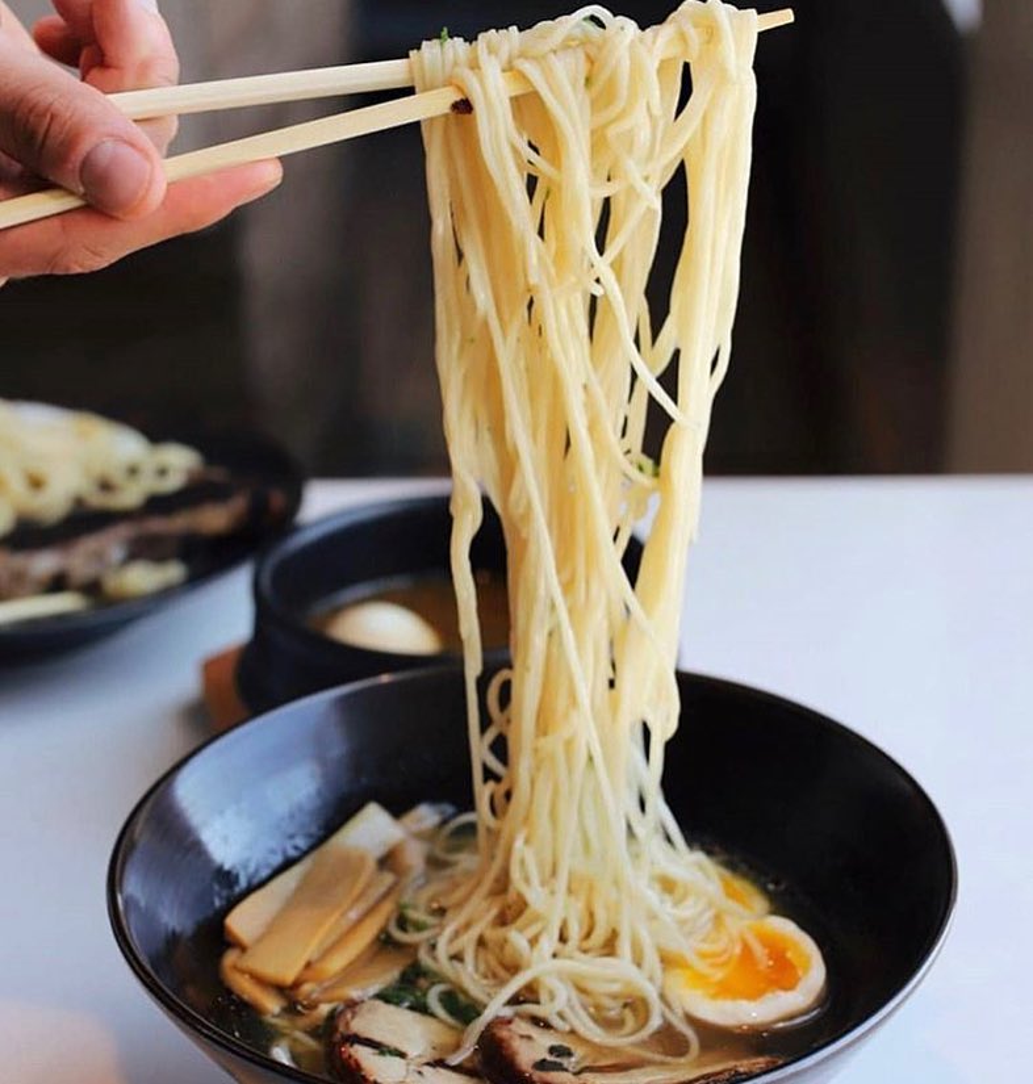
(1) What's nearer the camera in this picture, the wooden chopstick at (297, 87) or the background black bowl at (343, 569)? Use a full sentence.
Solution: Of the wooden chopstick at (297, 87) and the background black bowl at (343, 569), the camera is closer to the wooden chopstick.
(2) Distance of the bamboo shoot slice at (287, 880) from the lens? Give it in cm. Use a full sentence.
Solution: The range from the camera to the bamboo shoot slice at (287, 880) is 64.6 centimeters.
(3) How far does the soft-boiled egg half at (752, 978) lie from the point of view of this shot? Give it in cm. Use a full sentence.
Solution: Seen from the camera, the soft-boiled egg half at (752, 978) lies at a depth of 61.1 centimeters.
(4) Has pixel (262, 779) got more than 30 centimeters of space between it and the camera? True or false?
Solution: true
(5) Pixel (768, 601) is less than 170 centimeters from camera, true? True or false?
Solution: true
(6) Give me the range from the camera to pixel (613, 407). Give it in cm. Use a full sentence.
Solution: Along the camera's viewing axis, pixel (613, 407) is 61.3 centimeters out.
(7) Using depth, how far is the soft-boiled egg half at (752, 978) from pixel (104, 811)? Give it in cm. Use a full sentence.
Solution: The distance of the soft-boiled egg half at (752, 978) from pixel (104, 811) is about 21.2 centimeters.
(8) Could you estimate how far pixel (104, 811) is from the camera? Give it in cm. Use a full sentence.
Solution: Pixel (104, 811) has a depth from the camera of 71.2 centimeters.
